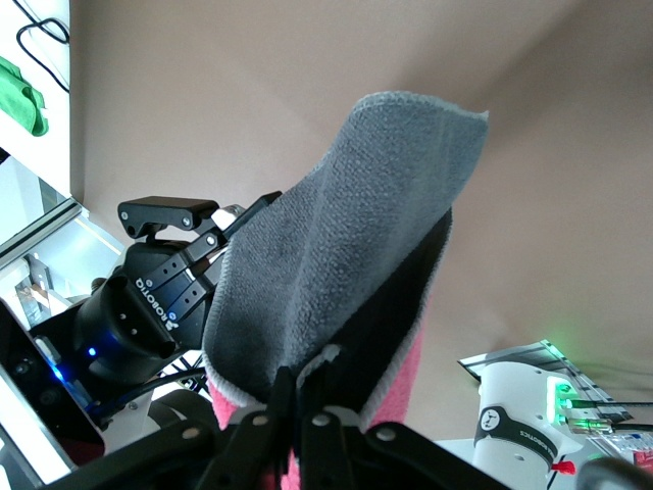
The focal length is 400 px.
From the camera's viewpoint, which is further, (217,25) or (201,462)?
(217,25)

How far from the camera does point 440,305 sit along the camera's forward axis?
707 millimetres

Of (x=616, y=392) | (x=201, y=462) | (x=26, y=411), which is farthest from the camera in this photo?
(x=616, y=392)

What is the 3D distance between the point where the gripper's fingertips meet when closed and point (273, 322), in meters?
0.031

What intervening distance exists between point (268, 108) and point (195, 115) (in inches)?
6.23

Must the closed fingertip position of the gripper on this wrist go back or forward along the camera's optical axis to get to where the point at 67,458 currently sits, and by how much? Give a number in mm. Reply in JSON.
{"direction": "forward", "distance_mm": 61}

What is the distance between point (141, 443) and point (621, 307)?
0.635m

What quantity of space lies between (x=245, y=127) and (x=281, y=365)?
53.5 cm

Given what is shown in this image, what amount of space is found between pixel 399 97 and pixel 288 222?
68mm

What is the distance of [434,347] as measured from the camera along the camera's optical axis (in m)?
0.800

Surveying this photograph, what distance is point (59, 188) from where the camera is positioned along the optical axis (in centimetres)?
105.7

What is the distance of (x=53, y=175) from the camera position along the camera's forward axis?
3.353 ft

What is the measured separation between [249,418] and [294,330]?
0.156 feet

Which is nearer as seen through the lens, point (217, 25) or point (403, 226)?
point (403, 226)

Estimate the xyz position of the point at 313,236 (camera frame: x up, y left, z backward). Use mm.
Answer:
(4, 6, -163)

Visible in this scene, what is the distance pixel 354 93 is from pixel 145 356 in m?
0.394

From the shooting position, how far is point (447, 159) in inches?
6.40

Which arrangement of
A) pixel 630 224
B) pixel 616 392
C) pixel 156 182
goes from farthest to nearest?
1. pixel 156 182
2. pixel 616 392
3. pixel 630 224

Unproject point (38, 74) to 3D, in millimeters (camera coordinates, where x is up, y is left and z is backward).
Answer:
(340, 572, -770)

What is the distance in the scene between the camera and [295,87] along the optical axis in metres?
0.543

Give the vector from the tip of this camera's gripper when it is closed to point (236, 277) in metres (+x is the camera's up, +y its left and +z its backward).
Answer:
(0.046, 0.030, -0.010)

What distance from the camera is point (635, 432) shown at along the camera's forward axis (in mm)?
662

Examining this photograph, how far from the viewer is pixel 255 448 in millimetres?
101

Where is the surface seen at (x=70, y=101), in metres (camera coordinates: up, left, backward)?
(0.292, 0.520, -0.787)

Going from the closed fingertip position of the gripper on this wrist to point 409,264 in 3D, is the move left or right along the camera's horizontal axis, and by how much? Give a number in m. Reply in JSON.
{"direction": "right", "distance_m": 0.044}

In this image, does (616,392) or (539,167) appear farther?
(616,392)

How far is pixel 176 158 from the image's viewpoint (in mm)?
764
